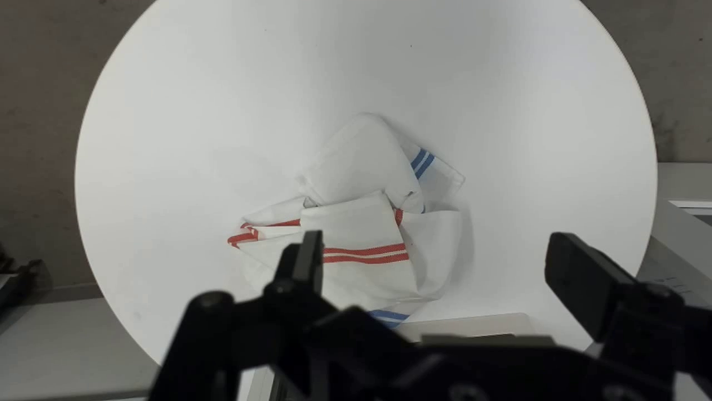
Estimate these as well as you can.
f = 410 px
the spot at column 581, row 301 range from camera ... 13.7 cm
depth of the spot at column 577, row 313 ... 14.0 cm
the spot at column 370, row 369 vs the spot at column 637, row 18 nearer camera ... The spot at column 370, row 369
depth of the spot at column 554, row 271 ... 15.6 cm
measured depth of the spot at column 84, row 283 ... 158.4 cm
